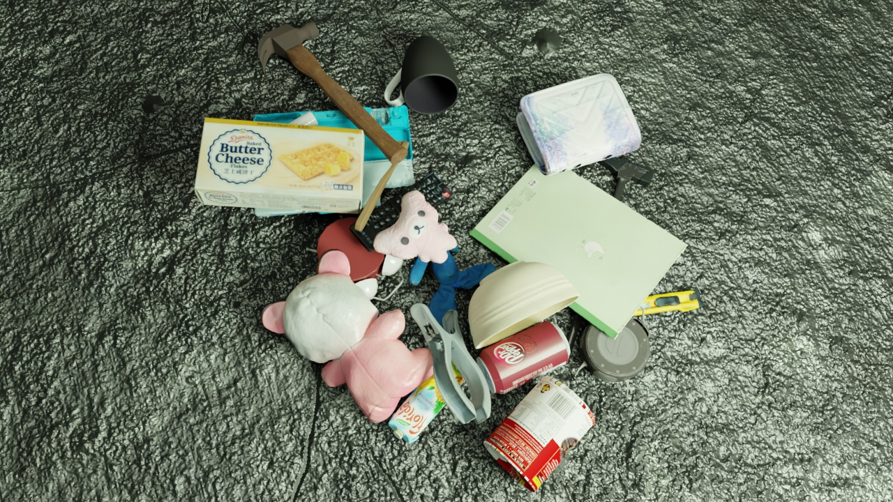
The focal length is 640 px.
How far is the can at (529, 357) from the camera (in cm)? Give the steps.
Edge pixels: (485, 375), (565, 336)
True span across the line of sight ≈ 11.9 cm
Span in the image = √((565 - 485)² + (375 - 336)²) = 89 px
Distance from the camera = focal length · true span / span in the image = 640 · 11.9 / 89 = 85.6 cm
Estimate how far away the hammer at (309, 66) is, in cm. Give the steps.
Edge pixels: (291, 25), (389, 160)
True span across the line of sight ≈ 24.5 cm
Span in the image = √((389 - 291)² + (160 - 25)²) = 167 px
Distance from the camera = focal length · true span / span in the image = 640 · 24.5 / 167 = 93.9 cm
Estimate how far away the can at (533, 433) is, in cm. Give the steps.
Edge pixels: (574, 393), (506, 470)
True span across the line of sight ≈ 13.1 cm
Span in the image = √((574 - 506)² + (470 - 393)²) = 103 px
Distance from the camera = focal length · true span / span in the image = 640 · 13.1 / 103 = 81.4 cm
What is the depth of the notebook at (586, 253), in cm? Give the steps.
Edge pixels: (509, 190), (651, 293)
True span across the line of sight ≈ 25.0 cm
Span in the image = √((651 - 509)² + (293 - 190)²) = 175 px
Distance from the camera = focal length · true span / span in the image = 640 · 25.0 / 175 = 91.4 cm
